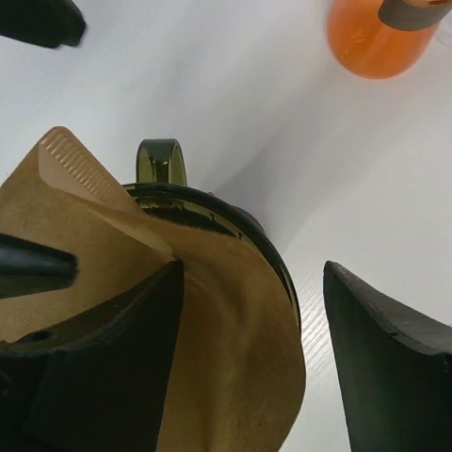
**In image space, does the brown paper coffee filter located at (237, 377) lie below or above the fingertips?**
below

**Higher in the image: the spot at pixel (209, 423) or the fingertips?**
the fingertips

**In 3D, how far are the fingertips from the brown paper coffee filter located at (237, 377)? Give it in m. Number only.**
0.049

